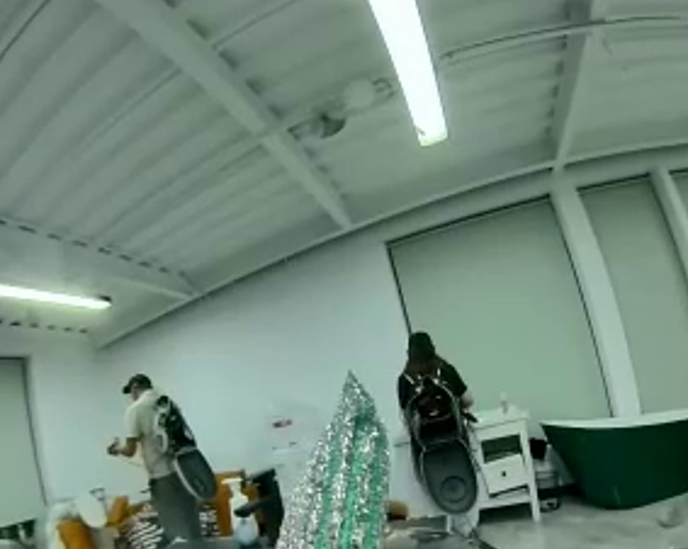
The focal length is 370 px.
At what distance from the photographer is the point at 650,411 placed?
8.048 ft

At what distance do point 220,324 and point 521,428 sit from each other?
10.375 feet

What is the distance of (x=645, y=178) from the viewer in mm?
3093

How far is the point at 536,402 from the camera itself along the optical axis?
2.836m

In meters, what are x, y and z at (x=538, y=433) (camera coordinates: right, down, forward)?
(1.709, 1.258, 2.735)

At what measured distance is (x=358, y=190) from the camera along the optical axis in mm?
3394

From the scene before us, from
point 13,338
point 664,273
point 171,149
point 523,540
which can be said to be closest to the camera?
point 523,540

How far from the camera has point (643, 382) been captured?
100.74 inches

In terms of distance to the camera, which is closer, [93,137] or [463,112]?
[93,137]

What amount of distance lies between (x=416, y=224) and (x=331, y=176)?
0.963 meters

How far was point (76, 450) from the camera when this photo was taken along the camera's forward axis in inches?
139.93

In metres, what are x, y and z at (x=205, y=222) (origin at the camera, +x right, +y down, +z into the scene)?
(-1.180, -0.493, 3.198)

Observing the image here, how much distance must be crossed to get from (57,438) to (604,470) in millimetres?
5526

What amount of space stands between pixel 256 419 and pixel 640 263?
12.953ft

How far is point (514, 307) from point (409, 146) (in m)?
1.599

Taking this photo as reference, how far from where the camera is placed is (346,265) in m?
3.683

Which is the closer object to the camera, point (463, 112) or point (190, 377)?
point (463, 112)

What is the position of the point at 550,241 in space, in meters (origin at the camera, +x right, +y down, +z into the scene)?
(1.854, -0.389, 3.235)

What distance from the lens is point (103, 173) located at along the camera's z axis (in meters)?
2.297

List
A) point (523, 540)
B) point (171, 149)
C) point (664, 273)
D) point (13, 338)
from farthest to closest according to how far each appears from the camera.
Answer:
point (13, 338), point (664, 273), point (171, 149), point (523, 540)

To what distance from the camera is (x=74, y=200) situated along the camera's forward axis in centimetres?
238.5

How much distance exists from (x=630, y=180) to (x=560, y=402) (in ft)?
7.217

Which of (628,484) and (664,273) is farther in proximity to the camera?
(664,273)
